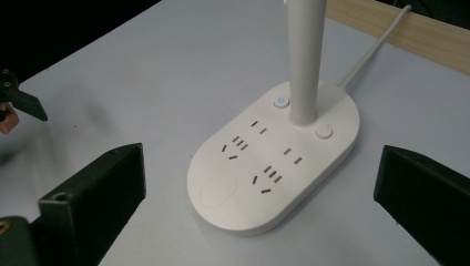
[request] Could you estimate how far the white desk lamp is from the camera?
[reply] Roughly 21.0 centimeters.
